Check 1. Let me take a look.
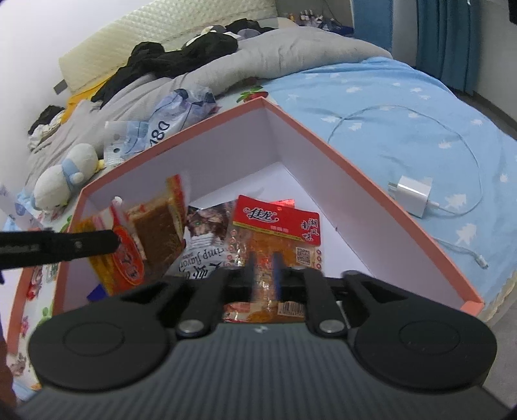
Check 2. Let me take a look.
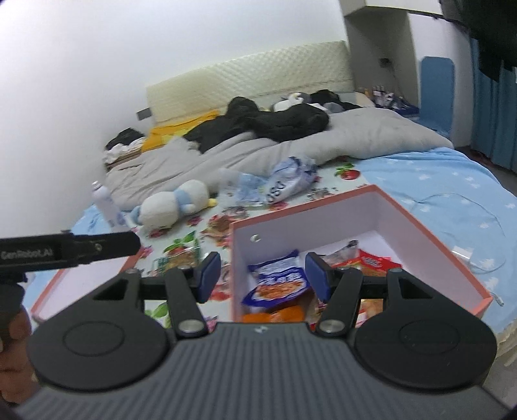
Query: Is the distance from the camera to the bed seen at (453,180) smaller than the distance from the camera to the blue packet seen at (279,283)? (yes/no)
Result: No.
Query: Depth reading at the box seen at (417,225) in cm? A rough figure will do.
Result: Depth: 32 cm.
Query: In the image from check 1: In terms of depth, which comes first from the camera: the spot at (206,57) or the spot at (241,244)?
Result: The spot at (241,244) is nearer the lens.
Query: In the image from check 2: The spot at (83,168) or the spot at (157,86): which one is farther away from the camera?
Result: The spot at (157,86), I'd say.
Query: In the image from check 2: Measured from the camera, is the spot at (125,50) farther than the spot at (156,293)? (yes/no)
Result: Yes.
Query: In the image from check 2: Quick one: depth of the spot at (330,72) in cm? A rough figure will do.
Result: 179 cm.
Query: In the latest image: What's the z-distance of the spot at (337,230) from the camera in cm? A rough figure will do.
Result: Its depth is about 49 cm.
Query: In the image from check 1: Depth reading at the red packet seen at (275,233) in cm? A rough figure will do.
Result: Roughly 26 cm.
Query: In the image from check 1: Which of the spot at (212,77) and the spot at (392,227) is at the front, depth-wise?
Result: That's the spot at (392,227).
